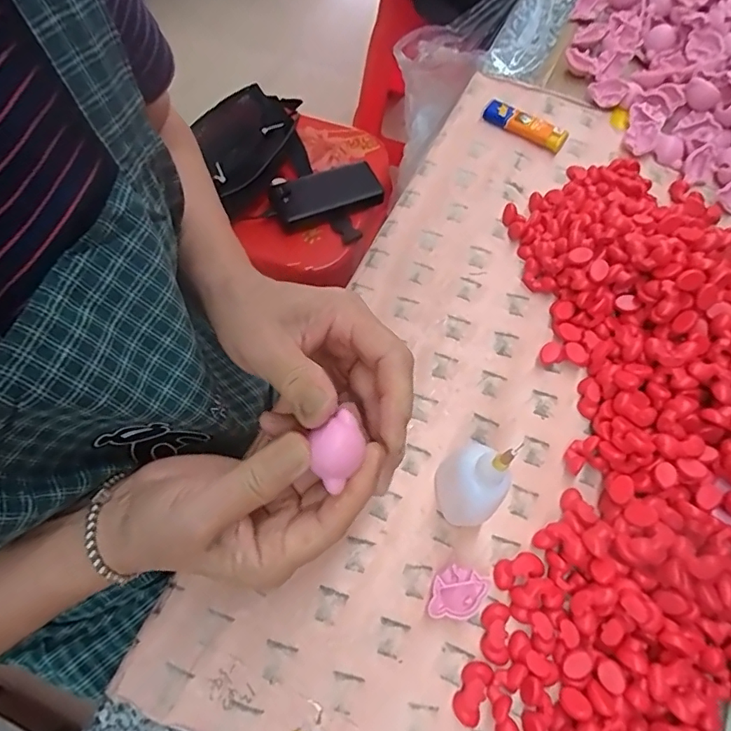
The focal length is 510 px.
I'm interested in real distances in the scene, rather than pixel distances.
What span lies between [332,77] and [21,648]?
219.7 centimetres

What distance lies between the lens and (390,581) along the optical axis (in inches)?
12.05

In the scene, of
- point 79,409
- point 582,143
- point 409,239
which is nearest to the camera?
point 79,409

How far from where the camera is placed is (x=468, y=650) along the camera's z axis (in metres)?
0.295

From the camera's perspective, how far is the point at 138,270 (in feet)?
0.809

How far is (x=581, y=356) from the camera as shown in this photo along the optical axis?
36.8 cm

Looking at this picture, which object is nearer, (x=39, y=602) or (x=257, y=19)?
(x=39, y=602)

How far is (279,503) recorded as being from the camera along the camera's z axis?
0.888 feet

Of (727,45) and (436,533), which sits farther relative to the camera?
(727,45)

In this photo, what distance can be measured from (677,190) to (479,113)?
19.3cm

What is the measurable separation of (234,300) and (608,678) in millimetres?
287

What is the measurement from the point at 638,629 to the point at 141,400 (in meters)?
0.299

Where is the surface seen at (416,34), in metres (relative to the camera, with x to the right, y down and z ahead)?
(0.077, -0.498, 0.767)

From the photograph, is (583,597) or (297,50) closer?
(583,597)

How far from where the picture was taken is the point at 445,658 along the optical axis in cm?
29.2

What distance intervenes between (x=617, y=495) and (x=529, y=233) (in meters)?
0.213

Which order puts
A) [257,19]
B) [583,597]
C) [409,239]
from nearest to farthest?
[583,597] < [409,239] < [257,19]

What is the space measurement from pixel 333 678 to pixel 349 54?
7.592 feet

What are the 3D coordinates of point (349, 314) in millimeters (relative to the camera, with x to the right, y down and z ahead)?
(-8, -26, 258)

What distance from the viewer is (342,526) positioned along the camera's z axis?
24.6 cm

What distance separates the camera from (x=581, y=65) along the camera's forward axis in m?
0.520

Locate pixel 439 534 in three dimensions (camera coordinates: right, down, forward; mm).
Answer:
(46, 106, 320)

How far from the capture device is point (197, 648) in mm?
289
